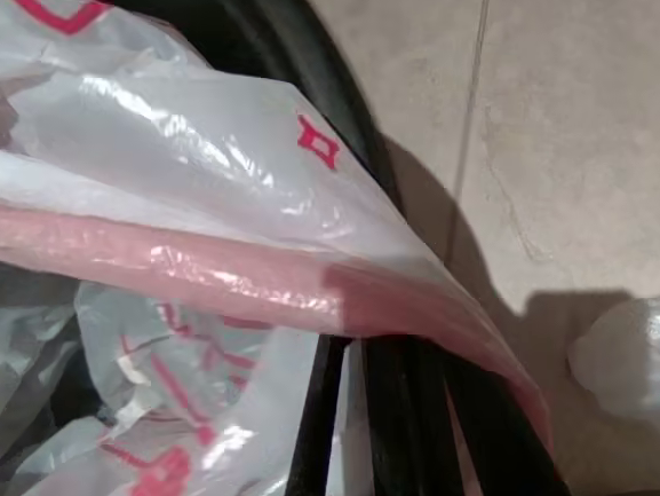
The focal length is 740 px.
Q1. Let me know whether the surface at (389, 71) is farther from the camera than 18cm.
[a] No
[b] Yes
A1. b

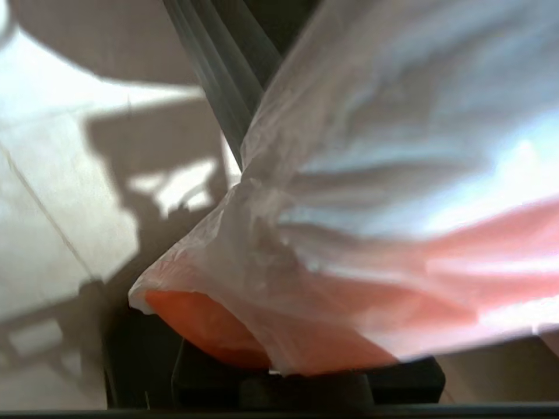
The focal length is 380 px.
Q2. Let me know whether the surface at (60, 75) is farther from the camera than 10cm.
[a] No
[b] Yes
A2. b

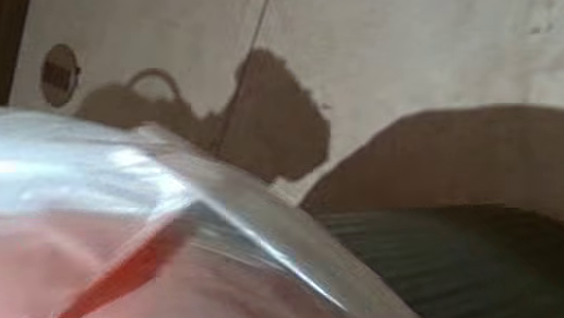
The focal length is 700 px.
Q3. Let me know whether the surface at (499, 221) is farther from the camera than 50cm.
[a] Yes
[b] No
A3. b

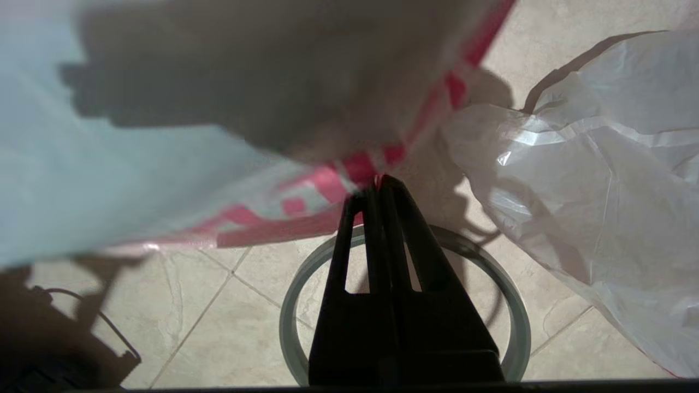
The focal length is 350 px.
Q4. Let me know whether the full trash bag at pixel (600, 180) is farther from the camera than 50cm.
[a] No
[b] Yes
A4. a

